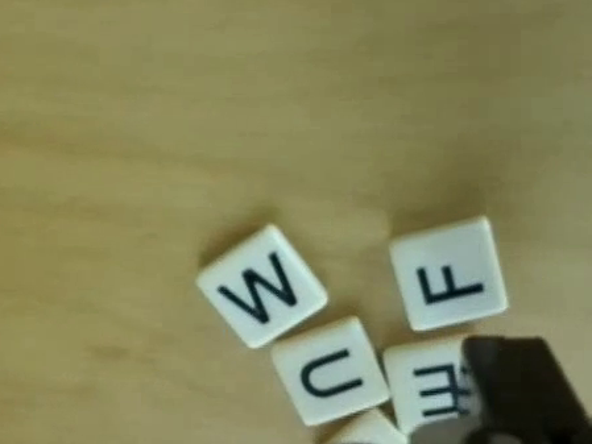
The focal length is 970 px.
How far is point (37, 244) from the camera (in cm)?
18.5
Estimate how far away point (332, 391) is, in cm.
19.0
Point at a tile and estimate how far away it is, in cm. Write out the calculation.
Location: (444, 258)
Endpoints: (399, 287), (499, 263)
Apparent span = √((499 - 399)² + (287 - 263)²) = 103 px
Physical span ≈ 1.9 cm
Distance from the camera = focal length · physical span / apparent span = 970 · 1.9 / 103 = 17.9 cm
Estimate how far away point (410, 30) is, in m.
0.165
